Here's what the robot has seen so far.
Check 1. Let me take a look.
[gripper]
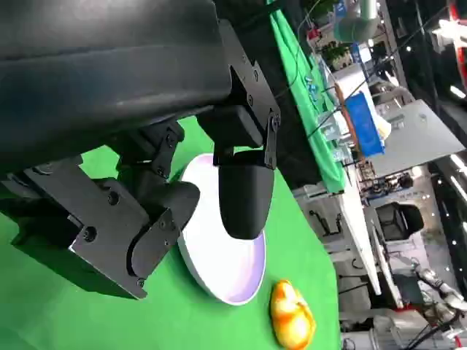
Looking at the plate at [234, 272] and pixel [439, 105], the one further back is pixel [439, 105].
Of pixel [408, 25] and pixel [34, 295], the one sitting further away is pixel [408, 25].
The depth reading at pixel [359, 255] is 1.21 meters.
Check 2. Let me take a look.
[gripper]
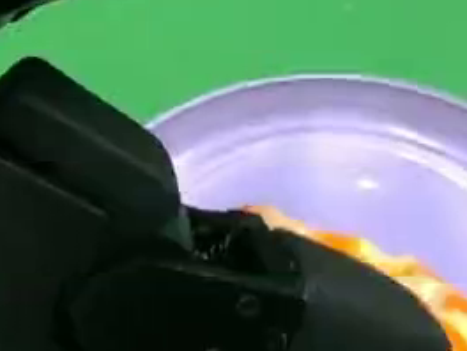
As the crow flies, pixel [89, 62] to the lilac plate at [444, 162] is 0.18 meters.
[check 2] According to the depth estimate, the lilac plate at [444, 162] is 0.28 meters from the camera.
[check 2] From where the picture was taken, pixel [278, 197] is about 0.28 meters away.
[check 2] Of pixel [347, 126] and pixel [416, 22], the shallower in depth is pixel [347, 126].
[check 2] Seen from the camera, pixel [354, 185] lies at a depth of 0.28 meters.
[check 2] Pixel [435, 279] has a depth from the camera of 0.22 meters.
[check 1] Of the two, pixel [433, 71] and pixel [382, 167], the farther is pixel [433, 71].
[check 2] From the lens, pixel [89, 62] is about 0.36 meters away.
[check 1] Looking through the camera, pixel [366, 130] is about 1.01 meters away.
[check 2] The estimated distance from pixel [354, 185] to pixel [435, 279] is 0.08 meters.
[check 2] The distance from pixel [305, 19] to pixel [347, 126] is 0.11 meters.
